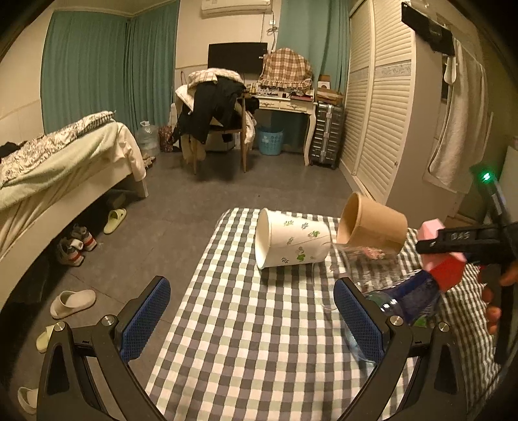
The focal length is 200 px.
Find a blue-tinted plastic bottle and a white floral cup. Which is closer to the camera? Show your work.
Blue-tinted plastic bottle: at (411, 298), depth: about 12.8 cm
White floral cup: at (291, 243), depth: about 21.3 cm
Compare the depths: 12.8 < 21.3
Answer: blue-tinted plastic bottle
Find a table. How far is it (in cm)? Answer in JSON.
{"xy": [242, 340], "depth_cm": 16.9}
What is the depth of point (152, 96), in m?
2.328
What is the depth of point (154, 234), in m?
1.048
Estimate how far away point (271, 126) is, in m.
2.248
